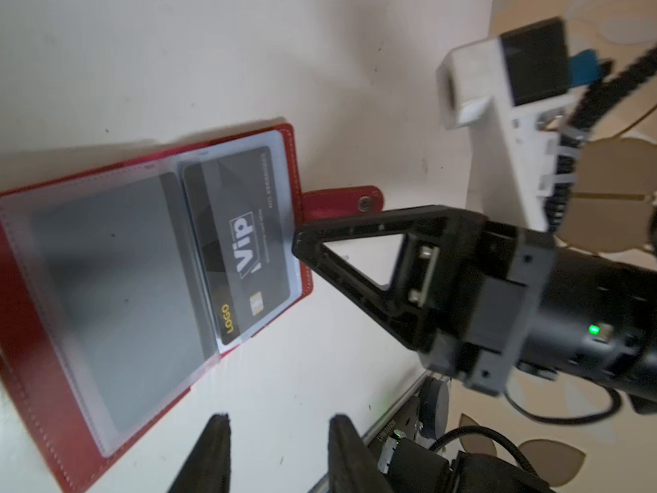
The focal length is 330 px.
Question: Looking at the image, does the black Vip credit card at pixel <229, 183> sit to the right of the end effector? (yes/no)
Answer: No

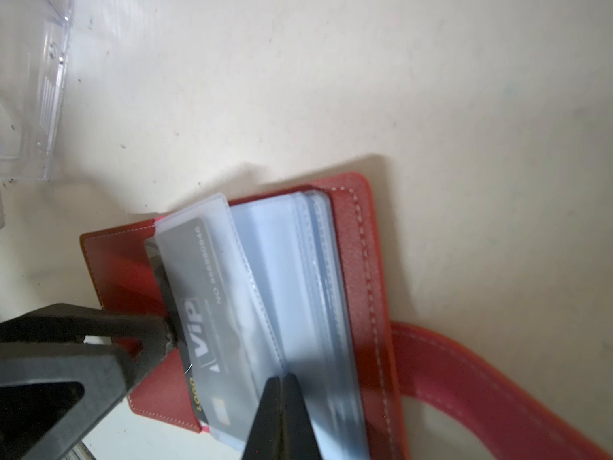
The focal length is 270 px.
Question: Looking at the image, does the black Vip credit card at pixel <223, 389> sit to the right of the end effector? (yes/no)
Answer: No

